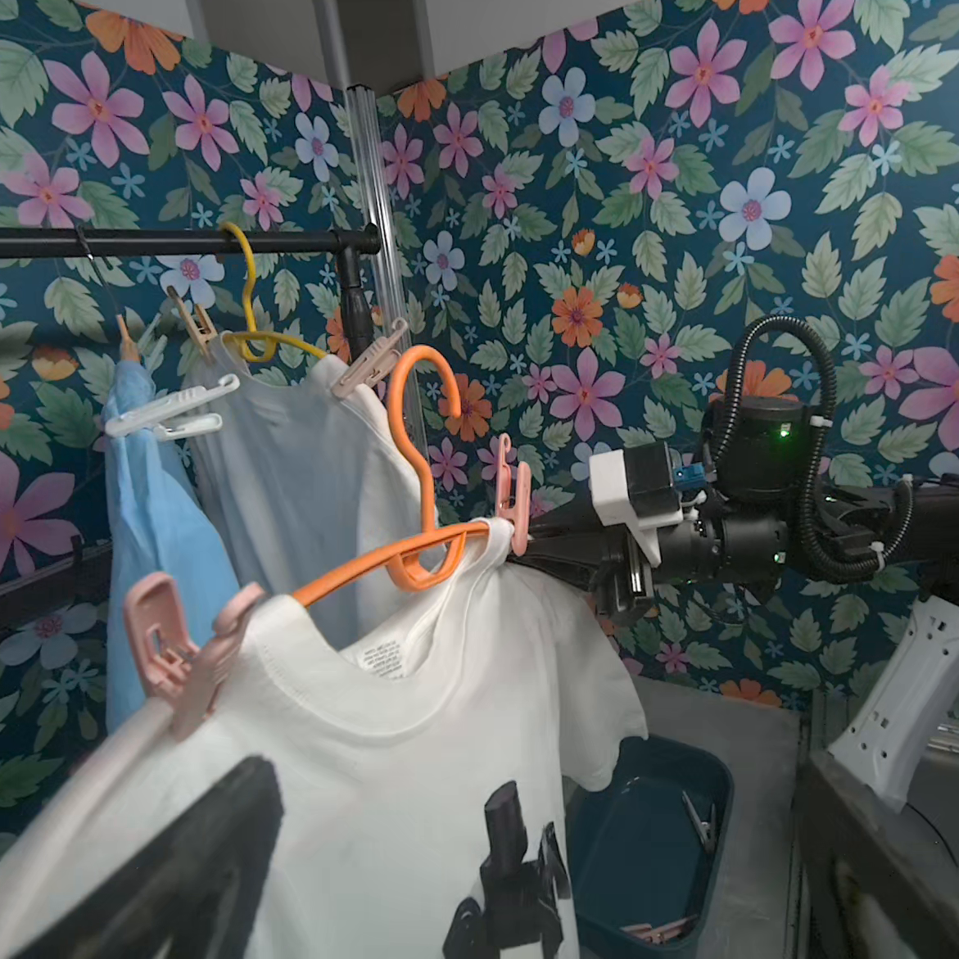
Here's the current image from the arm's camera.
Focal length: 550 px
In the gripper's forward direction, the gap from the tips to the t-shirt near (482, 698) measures 6.7 inches.
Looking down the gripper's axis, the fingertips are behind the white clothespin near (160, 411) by 9.8 inches.
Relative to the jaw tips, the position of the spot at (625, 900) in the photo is lower.
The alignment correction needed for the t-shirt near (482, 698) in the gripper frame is 1.5 inches left and 6.7 inches down.
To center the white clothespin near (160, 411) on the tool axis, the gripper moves 9.1 inches left and 1.2 inches down.
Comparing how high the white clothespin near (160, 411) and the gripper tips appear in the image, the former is higher.
